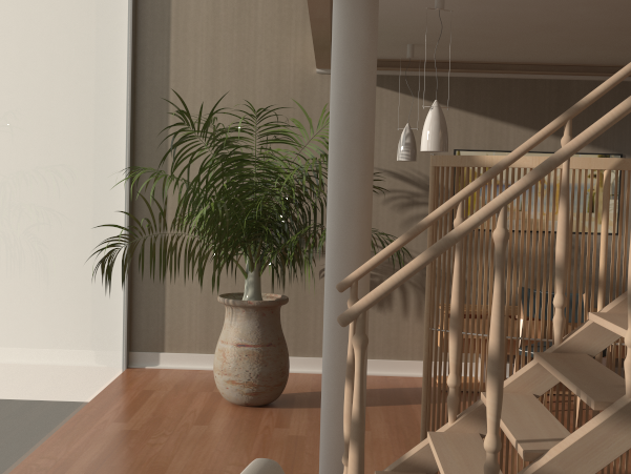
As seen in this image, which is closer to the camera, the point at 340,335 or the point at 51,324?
the point at 340,335

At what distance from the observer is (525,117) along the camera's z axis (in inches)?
287

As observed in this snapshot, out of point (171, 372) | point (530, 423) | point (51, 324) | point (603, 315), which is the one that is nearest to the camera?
point (530, 423)

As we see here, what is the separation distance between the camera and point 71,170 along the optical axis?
5719 millimetres

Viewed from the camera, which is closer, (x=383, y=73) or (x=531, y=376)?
(x=531, y=376)

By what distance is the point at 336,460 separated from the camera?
13.4 ft

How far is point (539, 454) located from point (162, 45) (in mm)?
5267

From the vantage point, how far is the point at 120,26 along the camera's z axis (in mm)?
6884

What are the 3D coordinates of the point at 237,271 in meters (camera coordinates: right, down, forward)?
(-0.62, 0.28, 7.41)

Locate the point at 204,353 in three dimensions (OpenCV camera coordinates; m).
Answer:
(-0.89, 0.93, 7.45)

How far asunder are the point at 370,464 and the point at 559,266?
1.81m

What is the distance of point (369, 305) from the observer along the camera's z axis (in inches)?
112

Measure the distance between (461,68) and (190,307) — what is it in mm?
2837

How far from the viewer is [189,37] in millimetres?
7316

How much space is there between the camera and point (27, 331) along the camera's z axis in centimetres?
497

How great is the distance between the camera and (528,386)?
378 cm

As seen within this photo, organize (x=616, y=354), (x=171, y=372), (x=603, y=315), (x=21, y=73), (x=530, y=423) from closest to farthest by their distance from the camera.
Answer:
(x=530, y=423) < (x=603, y=315) < (x=21, y=73) < (x=616, y=354) < (x=171, y=372)

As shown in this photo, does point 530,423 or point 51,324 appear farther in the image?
point 51,324

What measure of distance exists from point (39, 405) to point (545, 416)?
3.01m

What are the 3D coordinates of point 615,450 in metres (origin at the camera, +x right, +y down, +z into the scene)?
(0.92, 0.65, 2.85)

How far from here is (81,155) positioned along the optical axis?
592 cm

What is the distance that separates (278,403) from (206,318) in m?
1.33

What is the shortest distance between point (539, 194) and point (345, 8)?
12.4ft
